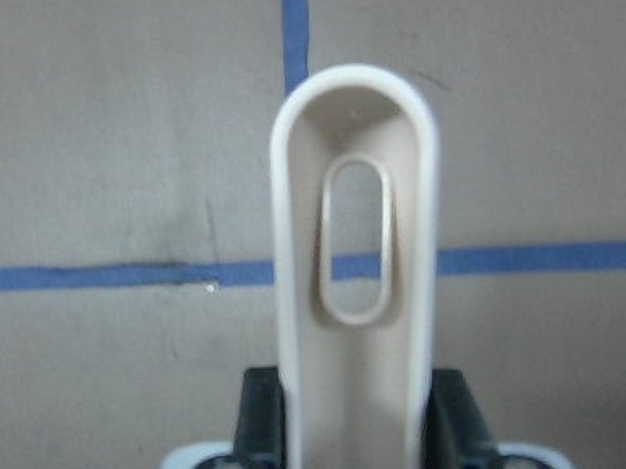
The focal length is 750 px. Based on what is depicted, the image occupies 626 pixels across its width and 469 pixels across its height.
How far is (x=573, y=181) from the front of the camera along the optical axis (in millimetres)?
275

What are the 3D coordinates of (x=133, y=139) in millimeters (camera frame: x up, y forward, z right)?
(40, 312, -75)

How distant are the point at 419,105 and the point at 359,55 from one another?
156 mm

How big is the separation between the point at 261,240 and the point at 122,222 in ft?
0.199

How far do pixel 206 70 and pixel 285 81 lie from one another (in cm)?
3.5

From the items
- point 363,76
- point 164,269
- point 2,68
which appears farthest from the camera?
point 2,68

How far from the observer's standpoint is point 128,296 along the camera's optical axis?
12.07 inches

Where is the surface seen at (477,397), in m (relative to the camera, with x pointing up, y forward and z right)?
(-0.060, 0.275, 0.060)

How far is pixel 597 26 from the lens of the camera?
0.279 m

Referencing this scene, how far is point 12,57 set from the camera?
32.9cm

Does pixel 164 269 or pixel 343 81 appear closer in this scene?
pixel 343 81

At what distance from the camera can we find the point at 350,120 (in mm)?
159

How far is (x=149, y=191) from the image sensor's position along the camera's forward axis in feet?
1.012

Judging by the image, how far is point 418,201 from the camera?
149 millimetres

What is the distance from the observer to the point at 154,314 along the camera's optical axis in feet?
0.996

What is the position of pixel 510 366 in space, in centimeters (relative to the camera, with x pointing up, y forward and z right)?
(-4.8, 27.4, 7.2)

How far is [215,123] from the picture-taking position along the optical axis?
0.305 metres

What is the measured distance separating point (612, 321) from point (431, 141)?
15.5 centimetres

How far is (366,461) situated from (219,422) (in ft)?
0.461

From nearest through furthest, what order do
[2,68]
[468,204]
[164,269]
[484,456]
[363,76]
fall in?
[484,456] < [363,76] < [468,204] < [164,269] < [2,68]

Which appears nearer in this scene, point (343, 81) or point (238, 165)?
point (343, 81)

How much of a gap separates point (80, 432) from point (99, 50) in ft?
0.528
